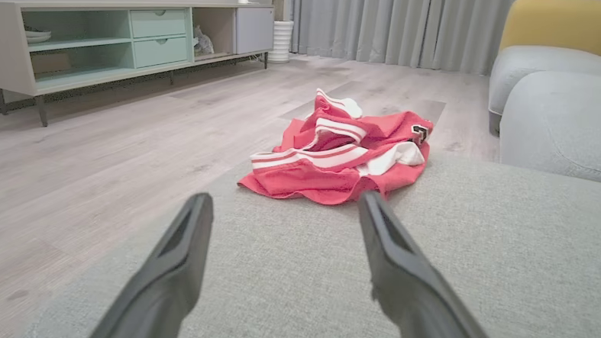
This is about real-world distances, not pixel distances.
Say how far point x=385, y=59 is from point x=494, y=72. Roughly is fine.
1.7 m
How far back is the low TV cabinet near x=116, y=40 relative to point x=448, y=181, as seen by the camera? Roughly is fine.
1.4 m
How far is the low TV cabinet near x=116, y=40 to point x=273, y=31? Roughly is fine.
1.5 m
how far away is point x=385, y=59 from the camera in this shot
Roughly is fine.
3.8 m
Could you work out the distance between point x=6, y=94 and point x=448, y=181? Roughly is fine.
2.1 m
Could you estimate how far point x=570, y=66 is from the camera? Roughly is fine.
1.6 m
